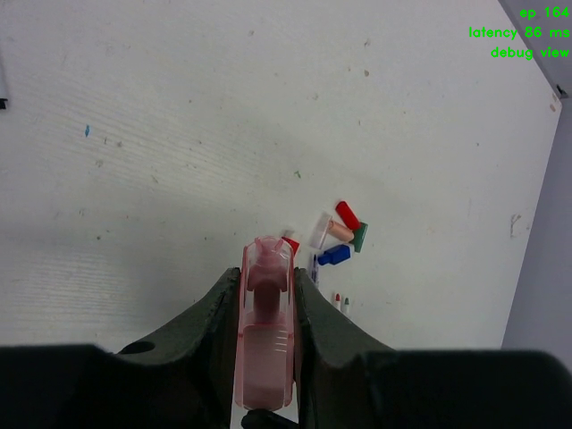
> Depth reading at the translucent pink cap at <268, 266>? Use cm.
13.8cm
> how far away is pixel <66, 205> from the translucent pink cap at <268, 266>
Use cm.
13.9cm
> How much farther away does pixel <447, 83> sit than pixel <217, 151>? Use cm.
16.9cm
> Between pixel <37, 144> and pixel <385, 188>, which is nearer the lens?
pixel <37, 144>
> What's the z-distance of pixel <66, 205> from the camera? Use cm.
20.0cm
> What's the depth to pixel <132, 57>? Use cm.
21.0cm
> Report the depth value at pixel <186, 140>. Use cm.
23.7cm
